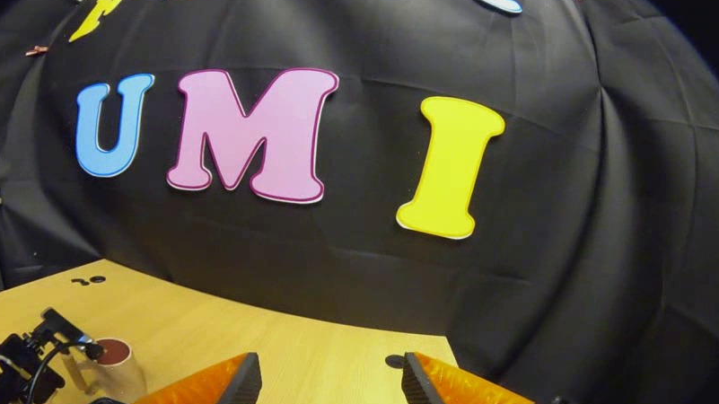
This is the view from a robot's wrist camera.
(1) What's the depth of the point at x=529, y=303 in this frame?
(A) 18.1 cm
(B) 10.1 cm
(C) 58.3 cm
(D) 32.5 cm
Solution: C
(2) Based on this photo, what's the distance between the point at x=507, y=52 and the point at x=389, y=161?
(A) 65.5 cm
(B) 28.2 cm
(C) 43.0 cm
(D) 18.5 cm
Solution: C
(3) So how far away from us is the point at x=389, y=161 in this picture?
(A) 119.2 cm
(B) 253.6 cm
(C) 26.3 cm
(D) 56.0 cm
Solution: D
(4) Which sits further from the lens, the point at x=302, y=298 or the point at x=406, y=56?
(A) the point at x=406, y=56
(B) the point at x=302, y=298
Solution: B
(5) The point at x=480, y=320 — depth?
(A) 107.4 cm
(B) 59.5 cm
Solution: B
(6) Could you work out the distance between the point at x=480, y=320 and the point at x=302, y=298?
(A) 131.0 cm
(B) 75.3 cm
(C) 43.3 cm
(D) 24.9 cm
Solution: C
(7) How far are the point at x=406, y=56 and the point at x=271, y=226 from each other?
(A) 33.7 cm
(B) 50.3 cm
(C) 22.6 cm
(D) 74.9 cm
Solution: B
